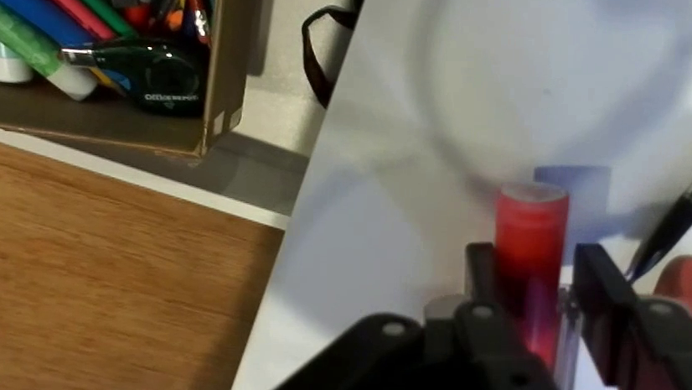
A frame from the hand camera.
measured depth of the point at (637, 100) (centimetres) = 17
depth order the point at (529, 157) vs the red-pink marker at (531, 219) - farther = point at (529, 157)
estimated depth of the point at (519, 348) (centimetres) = 11
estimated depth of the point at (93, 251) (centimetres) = 103
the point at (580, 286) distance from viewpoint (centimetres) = 16
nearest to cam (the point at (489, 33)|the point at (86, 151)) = point at (489, 33)
